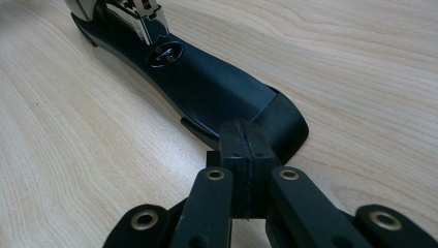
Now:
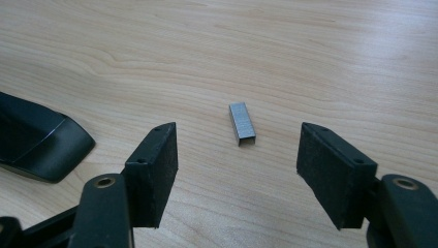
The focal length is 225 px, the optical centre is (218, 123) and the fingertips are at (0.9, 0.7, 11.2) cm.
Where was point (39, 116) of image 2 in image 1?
[243, 82]
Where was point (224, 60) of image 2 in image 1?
out of view
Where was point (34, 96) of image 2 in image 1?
[214, 53]
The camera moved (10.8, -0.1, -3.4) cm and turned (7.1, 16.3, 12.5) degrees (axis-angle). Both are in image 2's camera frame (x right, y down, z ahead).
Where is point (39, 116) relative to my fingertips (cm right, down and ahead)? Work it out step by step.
Same point in image 1: (243, 82)
Lens distortion: small
Without the rotation = (243, 82) rotated by (-7.1, -16.3, -12.5) degrees = (173, 113)
Disparity in x = 173 - 39 = 134 px
Pixels from centre = 173 - 218 = -45 px
Depth = (focal length · move right - pixels from centre · move ahead) / disparity = (225 · 10.8 - (-45) · (-3.4)) / 134 = (2430 - 153) / 134 = 2277 / 134 = 17.0 cm
Right of the camera ≈ -13.7 cm
Down from the camera ≈ -0.6 cm
Offset = (right, down, depth) - fingertips = (-13.7, -0.6, 17.0) - (0.9, 0.7, 11.2) = (-14.6, -1.3, 5.8) cm
Is that point where the fingertips would close? no
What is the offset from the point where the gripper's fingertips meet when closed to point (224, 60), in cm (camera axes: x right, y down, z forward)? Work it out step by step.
Same point in image 1: out of view, so can't triangulate
Depth ≈ 23.5 cm
Right of the camera = (x - centre x) · depth / focal length = (224 - 218) · 23.5 / 225 = 0.6 cm
Down from the camera = (y - centre y) · depth / focal length = (60 - 123) · 23.5 / 225 = -6.6 cm
Offset = (right, down, depth) - fingertips = (0.6, -6.6, 23.5) - (0.9, 0.7, 11.2) = (-0.3, -7.3, 12.3) cm
Is that point where the fingertips would close? no
